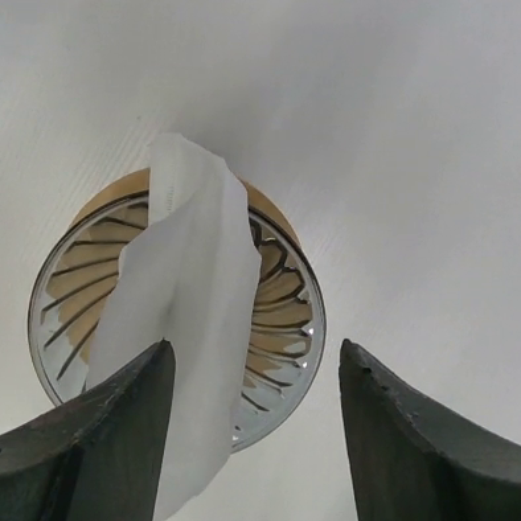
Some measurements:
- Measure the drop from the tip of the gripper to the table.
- About 9.6 in
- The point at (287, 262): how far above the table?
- About 7.6 in
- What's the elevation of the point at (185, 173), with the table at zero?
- About 8.9 in
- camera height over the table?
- About 14.9 in
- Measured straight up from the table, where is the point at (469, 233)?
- About 0.0 in
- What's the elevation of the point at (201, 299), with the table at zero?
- About 9.2 in
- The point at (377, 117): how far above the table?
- About 0.0 in
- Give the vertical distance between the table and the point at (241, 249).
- About 9.1 in
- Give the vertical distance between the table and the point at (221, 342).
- About 9.3 in
